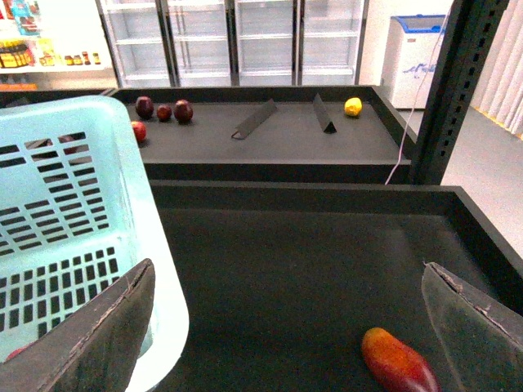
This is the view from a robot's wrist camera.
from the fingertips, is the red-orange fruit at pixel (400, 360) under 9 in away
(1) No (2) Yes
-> 1
